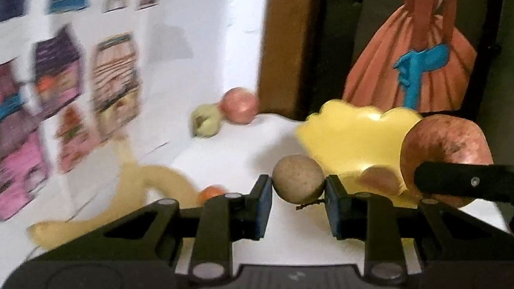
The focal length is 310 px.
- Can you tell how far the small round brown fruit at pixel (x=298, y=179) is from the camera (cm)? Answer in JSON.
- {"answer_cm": 13.8}
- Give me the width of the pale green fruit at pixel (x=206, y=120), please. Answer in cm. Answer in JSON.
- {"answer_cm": 5.1}
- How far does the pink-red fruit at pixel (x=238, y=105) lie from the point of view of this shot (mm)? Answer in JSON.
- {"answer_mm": 512}
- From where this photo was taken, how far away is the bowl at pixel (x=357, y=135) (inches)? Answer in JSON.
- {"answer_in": 15.8}
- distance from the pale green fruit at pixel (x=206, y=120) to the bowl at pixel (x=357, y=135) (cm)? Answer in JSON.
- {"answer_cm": 22.7}
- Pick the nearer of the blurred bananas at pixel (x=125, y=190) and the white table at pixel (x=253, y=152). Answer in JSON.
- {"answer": "blurred bananas"}
